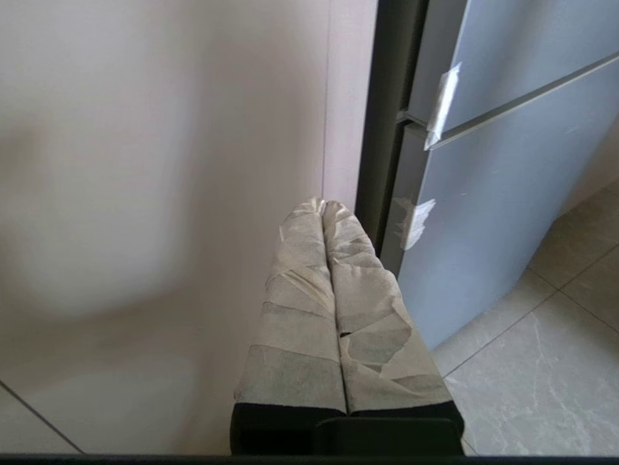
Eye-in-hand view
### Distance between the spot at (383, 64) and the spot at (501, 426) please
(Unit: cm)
It's about 97.3 centimeters.

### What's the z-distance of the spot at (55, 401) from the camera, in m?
I'd estimate 0.520 meters.

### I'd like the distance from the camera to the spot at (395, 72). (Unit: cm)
Maybe 53.9 centimeters.

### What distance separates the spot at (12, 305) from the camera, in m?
About 0.400 meters from the camera.

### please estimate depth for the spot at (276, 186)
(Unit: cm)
It's 53.8 centimeters away.

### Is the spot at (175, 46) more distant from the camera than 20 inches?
No.

